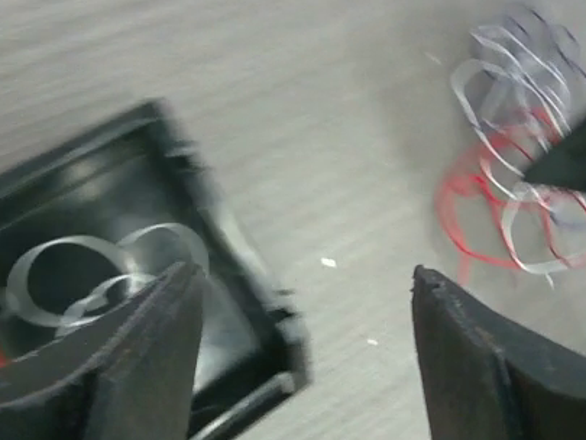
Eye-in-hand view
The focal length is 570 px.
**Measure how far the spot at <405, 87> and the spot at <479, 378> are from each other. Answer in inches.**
13.5 inches

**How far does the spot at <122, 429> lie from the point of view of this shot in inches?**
3.4 inches

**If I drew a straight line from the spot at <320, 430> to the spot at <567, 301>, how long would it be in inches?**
8.7 inches

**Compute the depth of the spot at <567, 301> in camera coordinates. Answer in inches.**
17.2 inches

